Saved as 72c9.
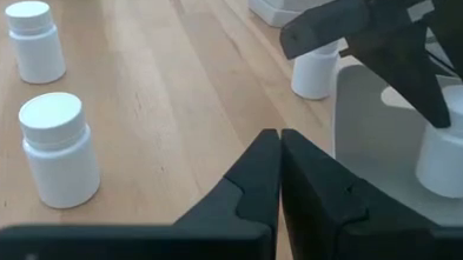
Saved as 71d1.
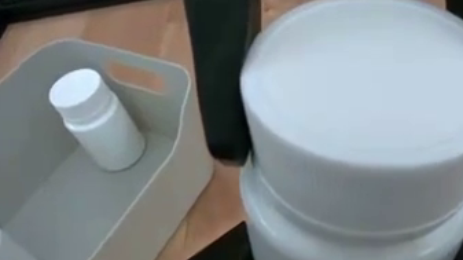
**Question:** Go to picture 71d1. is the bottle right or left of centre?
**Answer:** left

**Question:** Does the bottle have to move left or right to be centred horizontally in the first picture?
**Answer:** right

